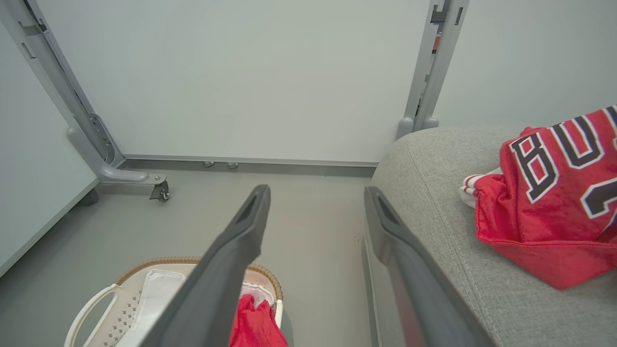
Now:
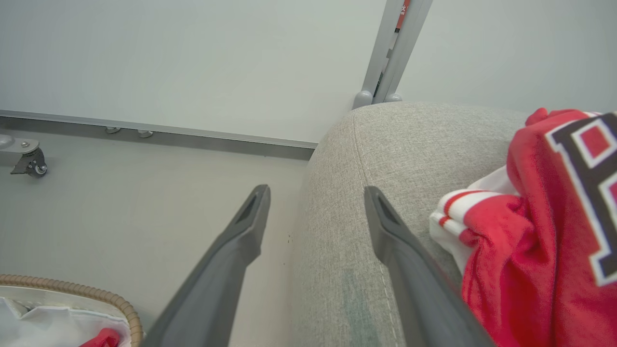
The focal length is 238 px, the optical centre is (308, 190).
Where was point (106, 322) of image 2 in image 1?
[246, 289]
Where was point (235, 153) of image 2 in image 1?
[302, 175]
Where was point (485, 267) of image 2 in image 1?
[483, 202]
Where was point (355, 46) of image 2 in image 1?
[398, 85]
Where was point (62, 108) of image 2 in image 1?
[177, 151]
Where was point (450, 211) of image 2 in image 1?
[468, 184]
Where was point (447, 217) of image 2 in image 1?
[467, 187]
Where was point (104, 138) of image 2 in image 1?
[203, 171]
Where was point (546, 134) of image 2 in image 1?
[509, 144]
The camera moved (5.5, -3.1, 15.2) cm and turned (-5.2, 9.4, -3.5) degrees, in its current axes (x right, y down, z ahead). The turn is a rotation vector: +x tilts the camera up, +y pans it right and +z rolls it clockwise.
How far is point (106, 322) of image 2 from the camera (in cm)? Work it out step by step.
Match in image 1: (246, 289)
Lens distortion: too large to triangulate
Depth by eye ≈ 29.4 cm
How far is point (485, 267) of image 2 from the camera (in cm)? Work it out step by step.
Match in image 1: (483, 202)
Lens distortion: small
Corrected for the turn = (483, 202) rotated by (5.2, -9.4, 3.5) degrees = (428, 189)
Parallax in y = 189 - 267 = -78 px
Pixels from centre = 189 - 190 = -1 px
Depth = (focal length · move down - pixels from centre · move ahead) / parallax = (238 · (-3.1) - (-1) · 15.2) / (-78) = (-737.8 - (-15.2)) / (-78) = -722.6 / (-78) = 9.3 cm
